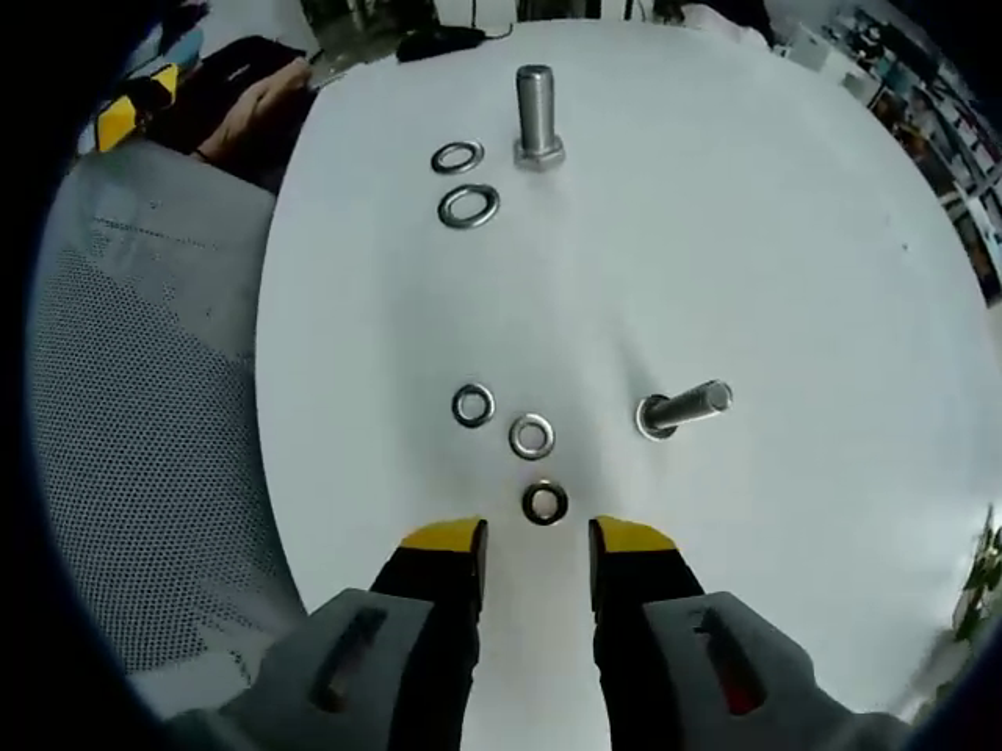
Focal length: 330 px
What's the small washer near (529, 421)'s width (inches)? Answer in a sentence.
For the small washer near (529, 421), the width is 0.7 in.
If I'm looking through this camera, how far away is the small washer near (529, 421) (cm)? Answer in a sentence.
In camera coordinates, the small washer near (529, 421) has a depth of 14.3 cm.
